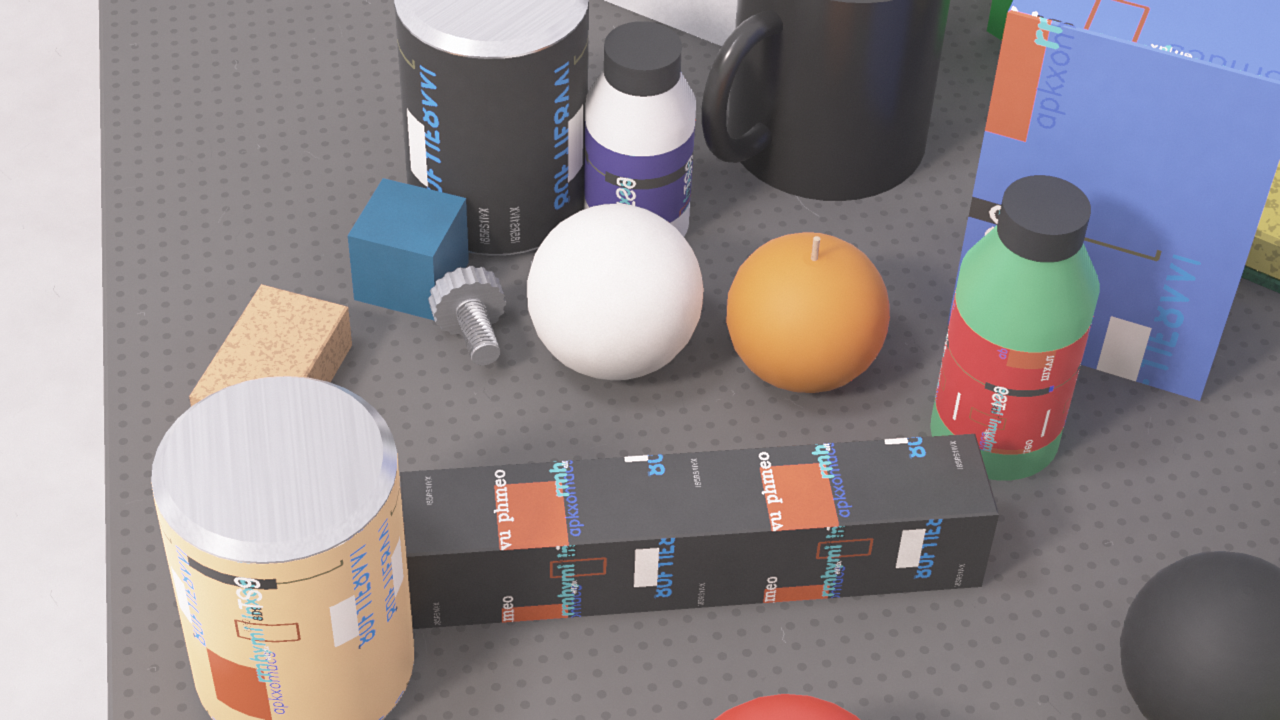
I want to know how far the bottle at (641,125) is from the camera.

0.812 meters

How far away does the ball at (615,292) sit from the point where this was shot?

0.764 meters

Now find how far the ball at (615,292) is from the spot at (948,318).

0.153 meters

How far is the spot at (651,523) from me, looking through this camera?

0.710 meters

Need depth of the mug at (826,93) from the camera.

0.844 meters

Based on this photo, what's the distance between the spot at (541,719) and the bottle at (641,125)?

0.238 meters

the depth at the spot at (885,295)?

0.790 meters

Tell me if the spot at (948,318) is nearer to the camera than 1 meter.

yes

